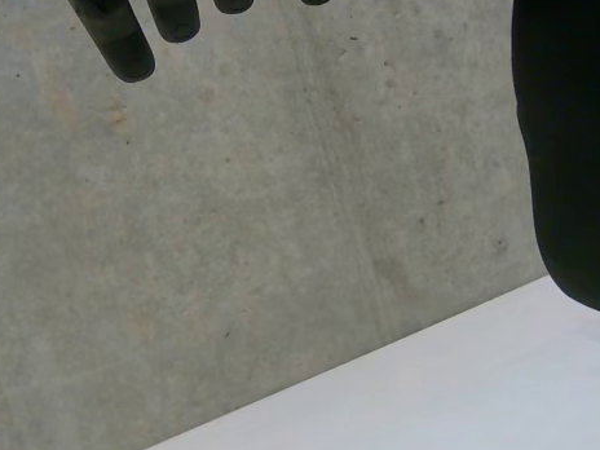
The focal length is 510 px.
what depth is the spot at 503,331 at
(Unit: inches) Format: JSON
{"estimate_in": 25.7}
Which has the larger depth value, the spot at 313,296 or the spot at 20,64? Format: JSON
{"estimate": "spot at 313,296"}
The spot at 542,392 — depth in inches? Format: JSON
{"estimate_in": 20.3}
